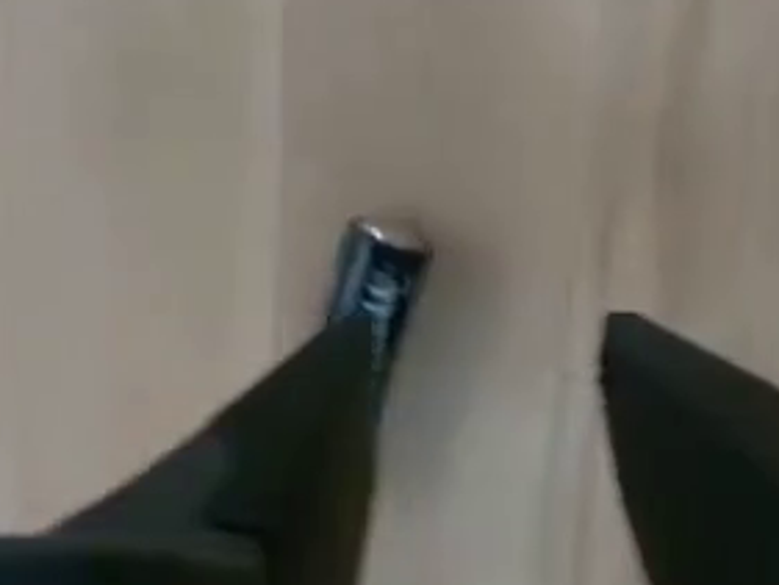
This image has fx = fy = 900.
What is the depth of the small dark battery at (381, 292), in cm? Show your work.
Real span ≈ 1.2 cm
Endpoints: (337, 276), (410, 302)
Span in pixels = √((410 - 337)² + (302 - 276)²) = 77 px
Distance = focal length × real span / span in pixels = 900 × 1.2 / 77 = 14.0 cm
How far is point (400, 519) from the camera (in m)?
0.157
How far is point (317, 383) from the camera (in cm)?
8.3
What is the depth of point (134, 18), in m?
0.138
